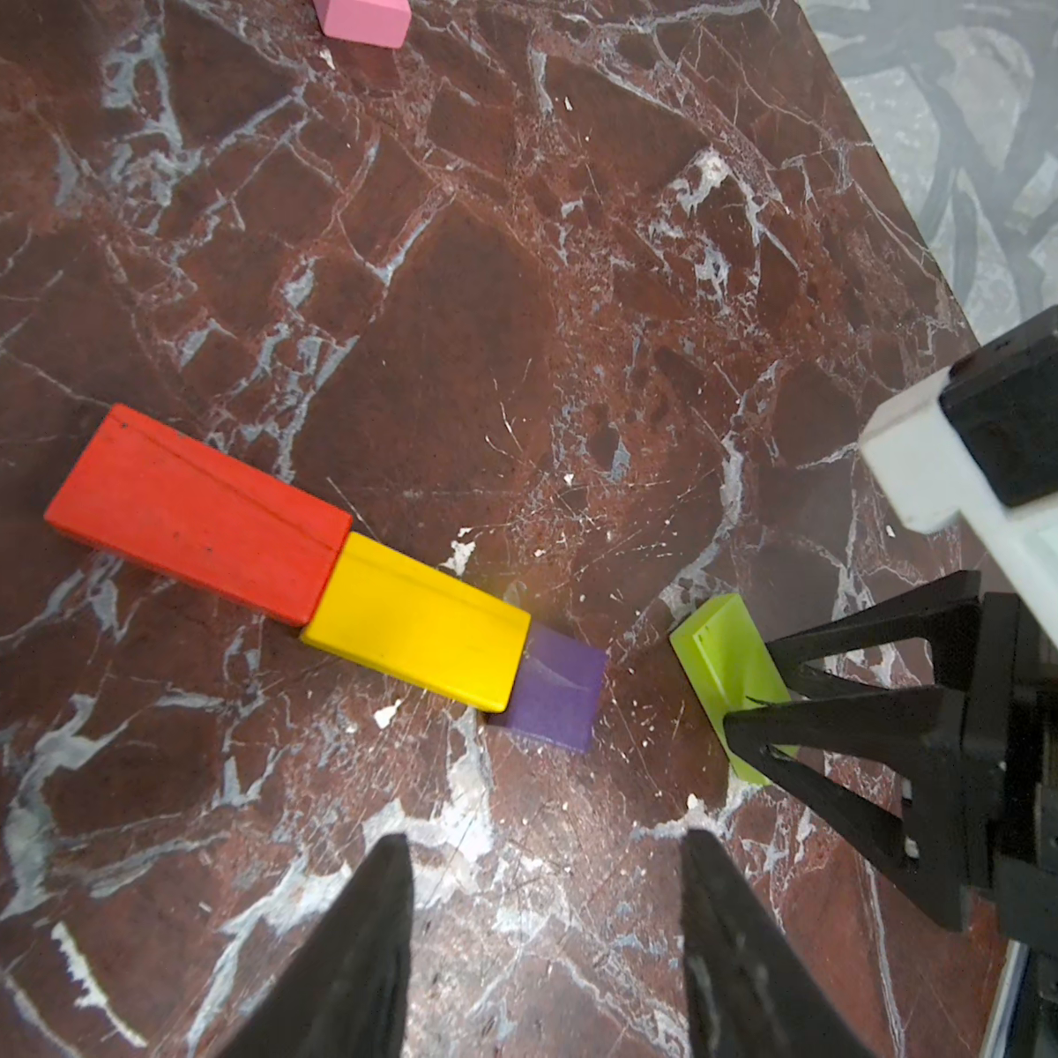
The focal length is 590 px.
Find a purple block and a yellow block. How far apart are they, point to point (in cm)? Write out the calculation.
Purple block: pixel (552, 686), depth: about 18.1 cm
Yellow block: pixel (420, 628), depth: about 16.5 cm
Difference in the image plane: about 4.1 cm
Depth difference = 18.1 - 16.5 = 1.6 cm
Total distance = sqrt(difference in the image plane^2 + depth difference^2) = sqrt(4.1^2 + 1.6^2) = 4.4 cm
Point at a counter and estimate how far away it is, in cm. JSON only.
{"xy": [530, 319], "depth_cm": 22.4}
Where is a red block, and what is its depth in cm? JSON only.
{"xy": [198, 512], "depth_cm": 14.4}
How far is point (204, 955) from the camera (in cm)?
13.9
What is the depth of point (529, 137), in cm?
24.3
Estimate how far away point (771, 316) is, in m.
0.302
